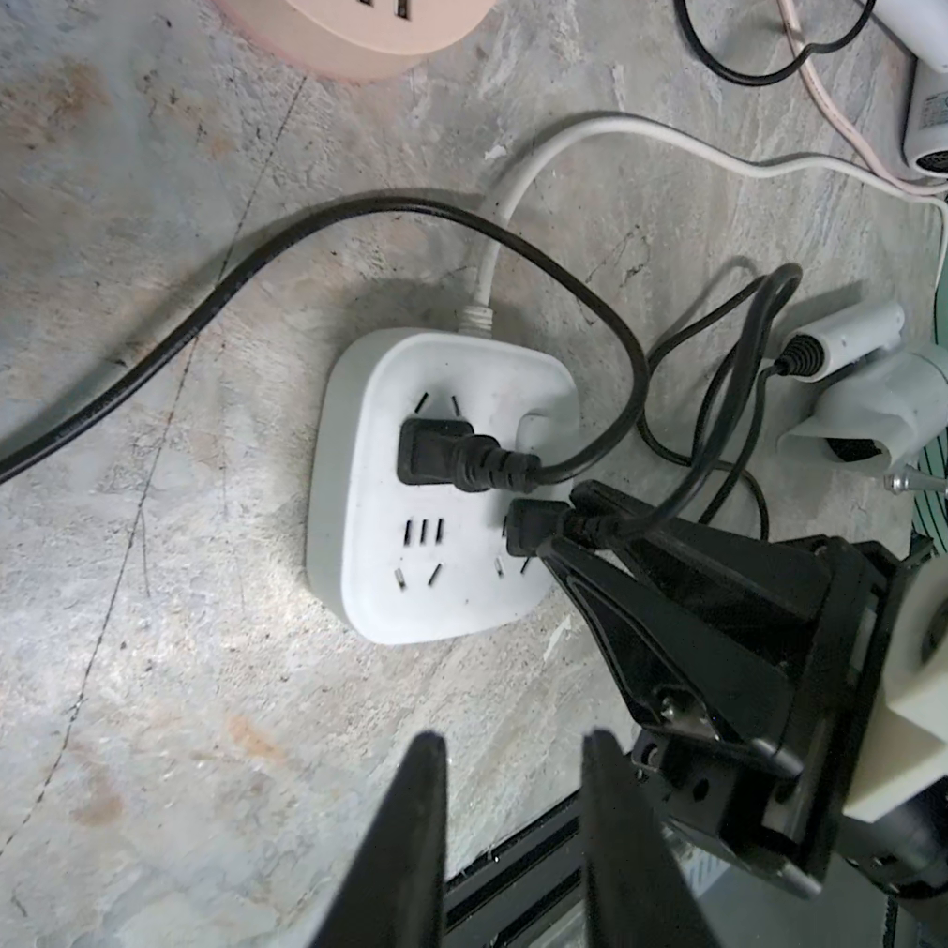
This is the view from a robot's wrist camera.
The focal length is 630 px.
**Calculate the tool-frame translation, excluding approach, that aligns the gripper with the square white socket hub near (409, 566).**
Left: 3.3 cm and down: 5.0 cm

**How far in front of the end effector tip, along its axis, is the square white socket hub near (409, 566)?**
9.7 cm

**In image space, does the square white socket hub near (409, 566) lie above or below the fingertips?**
Above

